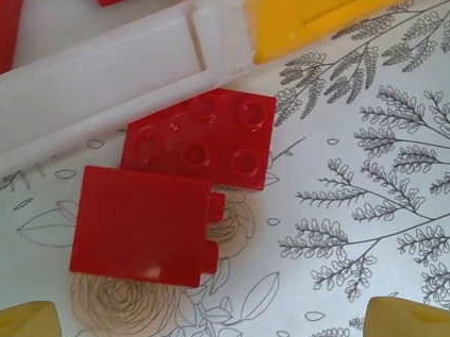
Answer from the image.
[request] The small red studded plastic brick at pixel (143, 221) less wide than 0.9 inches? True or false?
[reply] False
